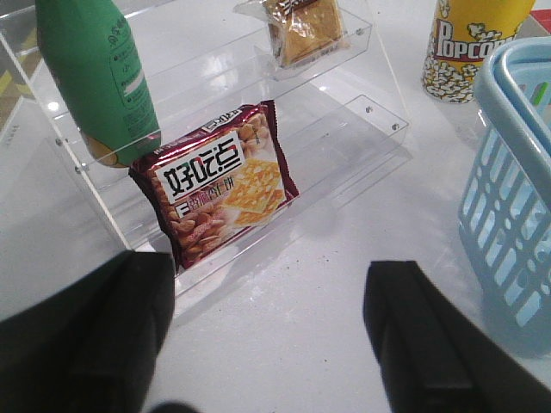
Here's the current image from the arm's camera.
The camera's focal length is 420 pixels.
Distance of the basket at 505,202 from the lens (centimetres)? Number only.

34.1

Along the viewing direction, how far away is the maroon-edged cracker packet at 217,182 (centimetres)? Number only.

38.2

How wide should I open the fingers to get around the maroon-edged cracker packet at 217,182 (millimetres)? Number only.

135

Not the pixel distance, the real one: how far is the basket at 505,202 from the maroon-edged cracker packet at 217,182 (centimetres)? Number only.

24.1

